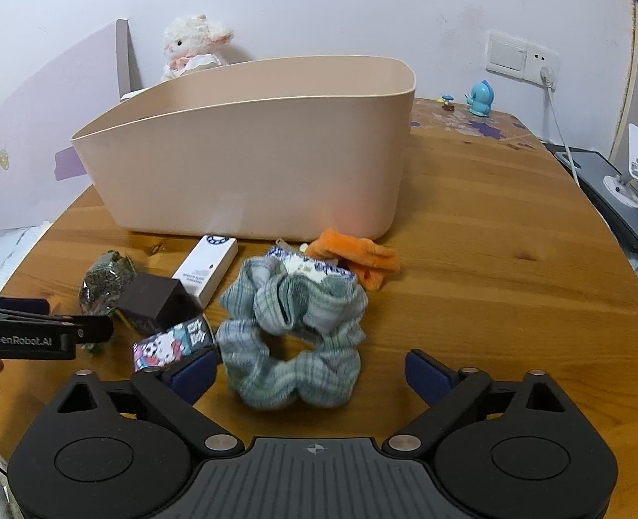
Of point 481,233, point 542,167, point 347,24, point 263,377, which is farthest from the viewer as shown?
point 347,24

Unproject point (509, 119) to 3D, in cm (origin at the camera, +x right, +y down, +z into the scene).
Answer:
(38.0, -28.8, 49.5)

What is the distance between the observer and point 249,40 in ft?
1.728

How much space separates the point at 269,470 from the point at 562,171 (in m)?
0.499

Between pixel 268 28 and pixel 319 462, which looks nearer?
pixel 319 462

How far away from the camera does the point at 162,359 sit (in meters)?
0.151

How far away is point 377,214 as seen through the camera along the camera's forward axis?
8.38 inches

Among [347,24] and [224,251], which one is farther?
[347,24]

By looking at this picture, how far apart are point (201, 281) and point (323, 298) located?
4.39 inches

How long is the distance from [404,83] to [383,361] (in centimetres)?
22.7

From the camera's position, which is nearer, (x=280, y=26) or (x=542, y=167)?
(x=542, y=167)

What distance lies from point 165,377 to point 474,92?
62.1cm

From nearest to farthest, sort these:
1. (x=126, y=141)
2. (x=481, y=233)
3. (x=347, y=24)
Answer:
(x=126, y=141), (x=481, y=233), (x=347, y=24)

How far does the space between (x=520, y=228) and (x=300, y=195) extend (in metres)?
0.208

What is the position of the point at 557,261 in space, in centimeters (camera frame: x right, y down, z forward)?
(20.9, -0.2, 21.6)

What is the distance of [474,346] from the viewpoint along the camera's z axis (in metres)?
0.170

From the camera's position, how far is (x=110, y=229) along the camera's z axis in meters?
0.295

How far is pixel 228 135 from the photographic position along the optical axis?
0.172 metres

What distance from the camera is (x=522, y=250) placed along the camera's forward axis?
0.747ft

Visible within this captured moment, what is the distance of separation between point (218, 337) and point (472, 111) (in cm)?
58.3

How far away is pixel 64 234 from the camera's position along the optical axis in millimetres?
305

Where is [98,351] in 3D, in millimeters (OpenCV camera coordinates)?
(-163, 65, 181)

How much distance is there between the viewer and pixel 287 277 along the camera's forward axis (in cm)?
14.3
